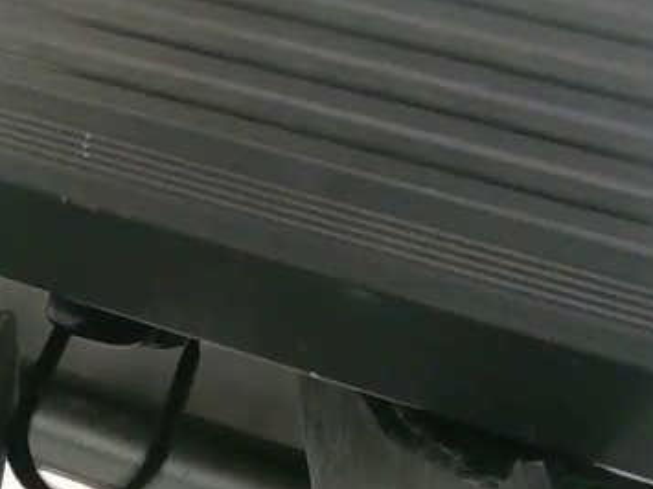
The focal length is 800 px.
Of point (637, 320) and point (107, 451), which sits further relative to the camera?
point (107, 451)

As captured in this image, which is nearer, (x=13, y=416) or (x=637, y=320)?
(x=637, y=320)

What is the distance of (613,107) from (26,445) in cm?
10.6

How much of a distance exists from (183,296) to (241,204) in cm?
1.3

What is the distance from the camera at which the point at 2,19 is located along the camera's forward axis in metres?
0.086

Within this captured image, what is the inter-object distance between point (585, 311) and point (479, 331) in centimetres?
1.1

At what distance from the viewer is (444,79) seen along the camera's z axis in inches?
3.48

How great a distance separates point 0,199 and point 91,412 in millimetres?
67

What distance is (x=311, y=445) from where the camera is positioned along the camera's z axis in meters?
0.138

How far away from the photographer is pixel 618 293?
0.092 m

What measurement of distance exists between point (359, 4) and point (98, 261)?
41 mm

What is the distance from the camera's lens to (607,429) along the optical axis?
3.62 inches

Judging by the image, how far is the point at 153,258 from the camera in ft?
0.297

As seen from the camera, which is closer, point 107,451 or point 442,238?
point 442,238

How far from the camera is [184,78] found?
8.8cm

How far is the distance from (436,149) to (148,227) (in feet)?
0.109

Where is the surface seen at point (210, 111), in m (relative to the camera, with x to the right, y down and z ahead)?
(-0.013, -0.015, 0.089)

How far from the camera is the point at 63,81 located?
0.087m

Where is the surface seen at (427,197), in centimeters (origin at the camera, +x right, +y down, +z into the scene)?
(1.0, -0.5, 9.1)

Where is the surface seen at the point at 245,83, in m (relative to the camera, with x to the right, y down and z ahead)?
(-0.009, -0.018, 0.088)

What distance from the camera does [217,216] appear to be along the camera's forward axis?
3.57 inches
